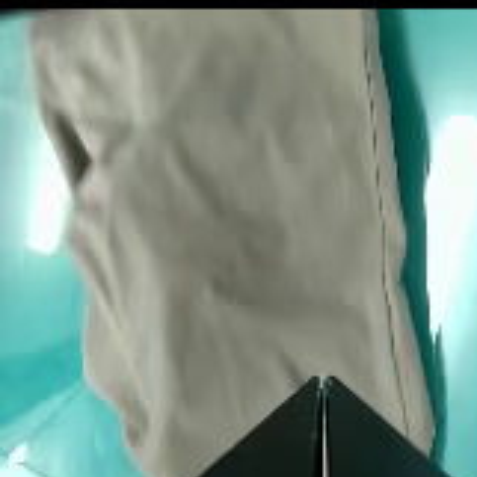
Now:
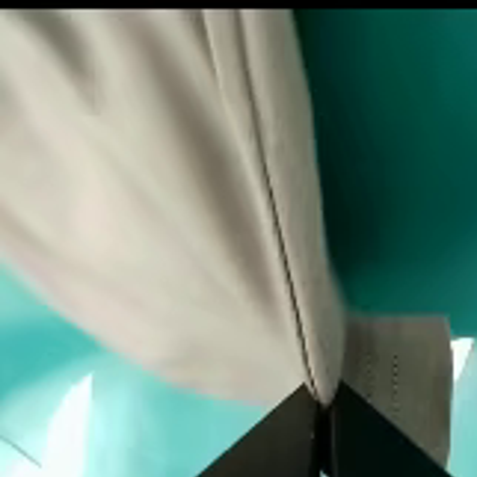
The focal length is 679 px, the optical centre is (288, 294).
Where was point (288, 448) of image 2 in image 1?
on the gripper
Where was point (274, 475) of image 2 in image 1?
on the gripper
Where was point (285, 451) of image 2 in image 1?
on the gripper
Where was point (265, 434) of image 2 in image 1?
on the gripper
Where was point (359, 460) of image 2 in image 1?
on the gripper
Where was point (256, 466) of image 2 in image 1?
on the gripper
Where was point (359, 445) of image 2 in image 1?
on the gripper
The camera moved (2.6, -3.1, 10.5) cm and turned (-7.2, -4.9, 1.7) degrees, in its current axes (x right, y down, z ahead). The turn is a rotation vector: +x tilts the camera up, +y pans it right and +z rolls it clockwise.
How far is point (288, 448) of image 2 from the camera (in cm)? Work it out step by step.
Match in image 1: it moves with the camera, so can't triangulate
Depth by eye ≈ 12.4 cm
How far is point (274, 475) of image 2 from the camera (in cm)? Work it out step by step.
Match in image 1: it moves with the camera, so can't triangulate
Depth by eye ≈ 11.4 cm
